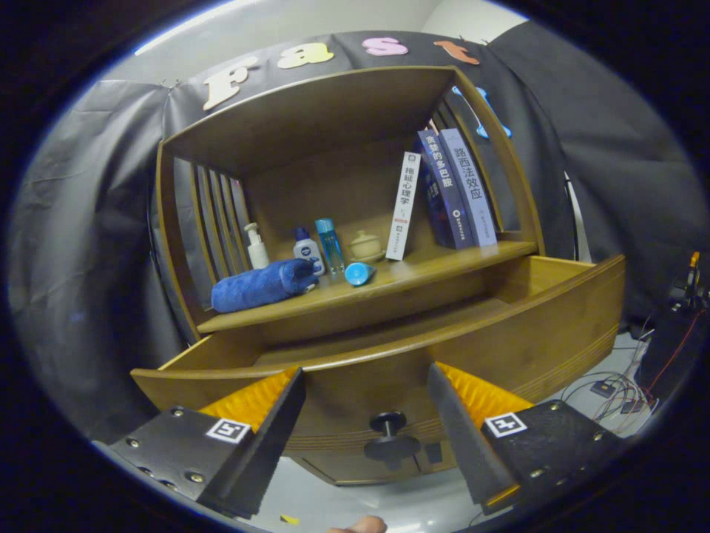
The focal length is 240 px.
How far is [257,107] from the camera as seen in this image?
1.017ft

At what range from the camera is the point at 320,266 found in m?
0.573

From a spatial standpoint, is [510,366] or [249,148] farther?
[249,148]

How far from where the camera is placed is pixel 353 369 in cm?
13.7

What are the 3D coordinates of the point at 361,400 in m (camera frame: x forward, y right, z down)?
(0.139, 0.003, 0.102)

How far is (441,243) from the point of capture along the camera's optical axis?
1.683 ft

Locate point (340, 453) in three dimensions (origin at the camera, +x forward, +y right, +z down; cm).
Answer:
(14.2, -1.5, 17.7)

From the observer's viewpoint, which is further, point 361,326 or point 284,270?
point 361,326

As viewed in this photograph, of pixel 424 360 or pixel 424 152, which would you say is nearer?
pixel 424 360

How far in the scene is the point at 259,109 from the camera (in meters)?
0.316

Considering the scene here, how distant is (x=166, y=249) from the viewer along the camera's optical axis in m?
0.294

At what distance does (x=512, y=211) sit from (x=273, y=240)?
0.748 meters

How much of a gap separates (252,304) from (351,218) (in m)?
0.379

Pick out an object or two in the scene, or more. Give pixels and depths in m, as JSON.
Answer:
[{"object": "drawer", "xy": [406, 354], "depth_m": 0.135}]

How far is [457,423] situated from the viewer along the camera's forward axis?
75 millimetres

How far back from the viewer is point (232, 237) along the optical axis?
515 millimetres

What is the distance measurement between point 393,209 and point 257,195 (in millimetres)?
382

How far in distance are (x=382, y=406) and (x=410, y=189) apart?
0.421 m
